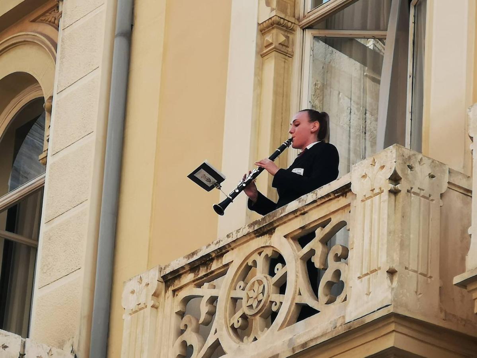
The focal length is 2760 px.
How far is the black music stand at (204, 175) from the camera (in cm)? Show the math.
Edges: (196, 168), (220, 187)
Real span ≈ 17.5 cm
Span in pixels = √((220 − 196)² + (187 − 168)²) = 31 px
Distance from the camera = focal length × real span ÷ span in pixels = 2760 × 17.5 ÷ 31 = 1558.1 cm
